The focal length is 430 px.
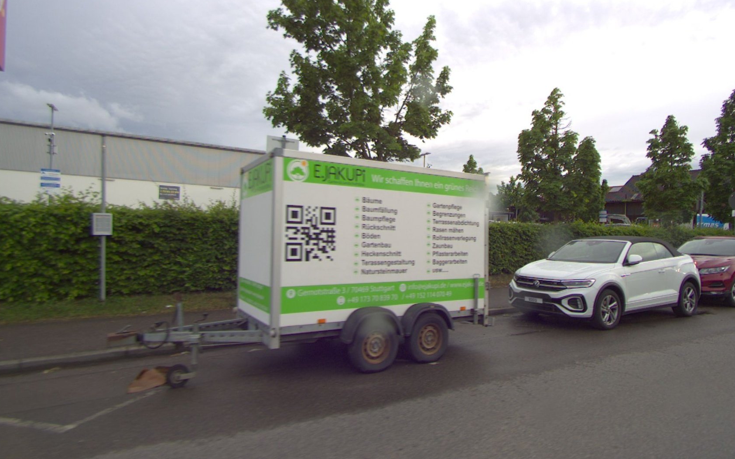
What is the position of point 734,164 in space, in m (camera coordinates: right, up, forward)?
(17.15, 2.94, 19.20)

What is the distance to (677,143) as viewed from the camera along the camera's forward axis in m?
16.6

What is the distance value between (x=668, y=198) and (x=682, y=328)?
12.5 meters

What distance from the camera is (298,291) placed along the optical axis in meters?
4.52

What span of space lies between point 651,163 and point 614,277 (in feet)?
44.4

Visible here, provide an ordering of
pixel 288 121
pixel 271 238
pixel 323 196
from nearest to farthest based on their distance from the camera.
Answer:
1. pixel 271 238
2. pixel 323 196
3. pixel 288 121

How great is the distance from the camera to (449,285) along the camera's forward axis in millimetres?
5546

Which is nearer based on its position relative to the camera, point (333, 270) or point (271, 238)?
point (271, 238)

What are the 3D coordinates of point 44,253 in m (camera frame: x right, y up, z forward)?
(-5.33, -0.37, 7.38)

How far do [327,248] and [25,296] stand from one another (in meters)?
5.84

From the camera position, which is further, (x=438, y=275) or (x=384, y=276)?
(x=438, y=275)

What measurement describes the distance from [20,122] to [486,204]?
41948 mm

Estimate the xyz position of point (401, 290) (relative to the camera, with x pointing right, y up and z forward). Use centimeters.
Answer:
(42, -70, 514)

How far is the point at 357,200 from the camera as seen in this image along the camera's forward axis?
489 centimetres

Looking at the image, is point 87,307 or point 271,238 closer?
point 271,238

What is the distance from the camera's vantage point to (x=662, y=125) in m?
17.3

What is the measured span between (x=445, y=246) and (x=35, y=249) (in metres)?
6.70

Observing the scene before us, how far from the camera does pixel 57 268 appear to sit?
24.6 feet

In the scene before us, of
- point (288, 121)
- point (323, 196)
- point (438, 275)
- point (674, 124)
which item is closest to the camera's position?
point (323, 196)

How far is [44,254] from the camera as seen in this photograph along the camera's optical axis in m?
7.39

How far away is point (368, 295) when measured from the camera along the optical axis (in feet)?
16.1

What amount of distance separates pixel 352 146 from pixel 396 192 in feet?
19.4

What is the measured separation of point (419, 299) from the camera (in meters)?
5.29
